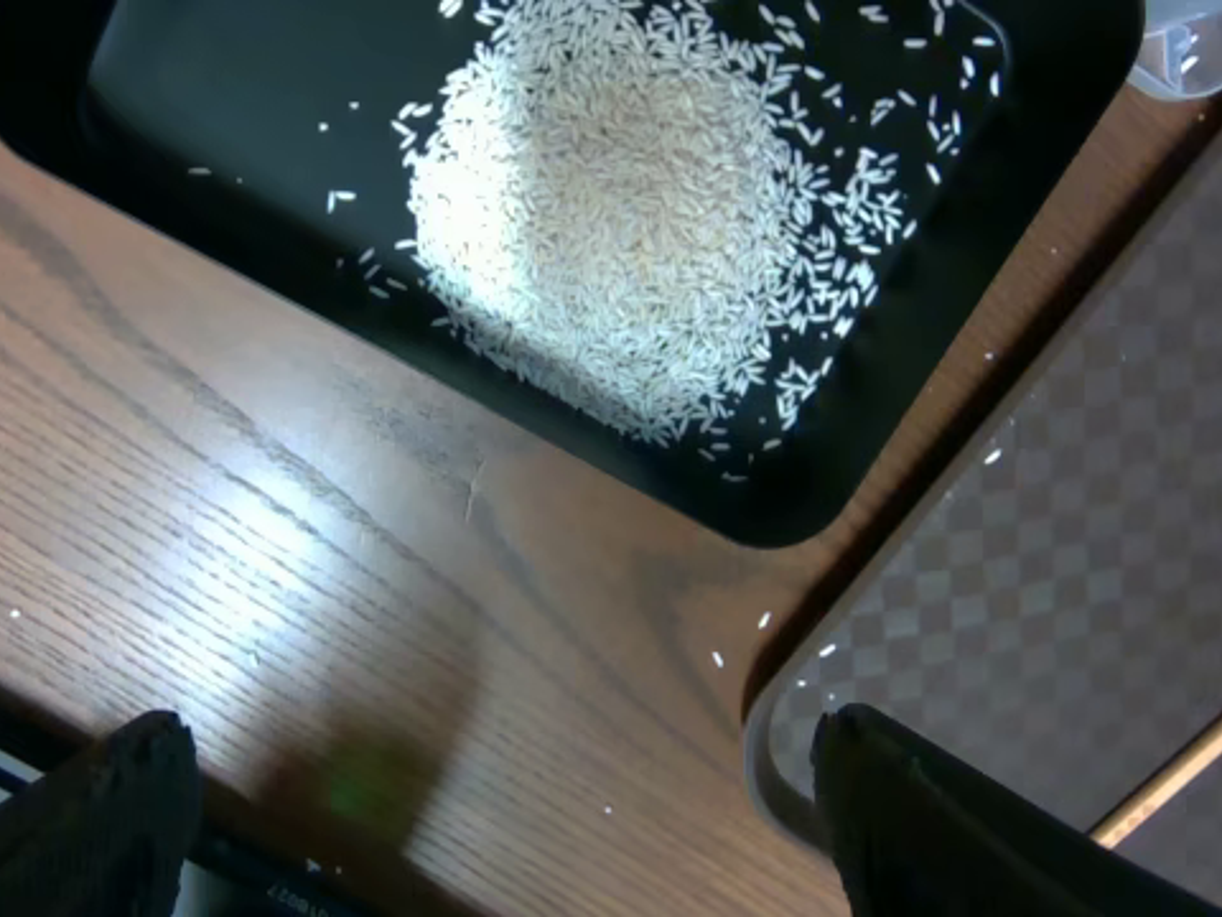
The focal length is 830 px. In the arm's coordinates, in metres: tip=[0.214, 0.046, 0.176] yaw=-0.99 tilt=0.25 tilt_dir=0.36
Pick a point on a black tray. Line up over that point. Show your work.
Black tray: pixel (156, 87)
Where the gripper would land: (465, 439)
Offset right in the image ≈ -0.094 m
Offset up in the image ≈ 0.108 m
Image right, in the arm's axes = (cos(yaw), sin(yaw)) = (cos(-0.99), sin(-0.99)) = (0.549, -0.836)
Image up, in the arm's axes = (-sin(yaw), cos(yaw)) = (0.836, 0.549)
Move = offset right × image right + offset up × image up = -0.094 × (0.549, -0.836) + 0.108 × (0.836, 0.549) = (0.039, 0.138) m
Goal = tip + move = (0.214, 0.046) + (0.039, 0.138) = (0.253, 0.184) m
Distance to move = √(0.039² + 0.138²) = 0.143 m
Lined up to begin with (within 0.02 m)? 0.143 ≥ 0.02, so no
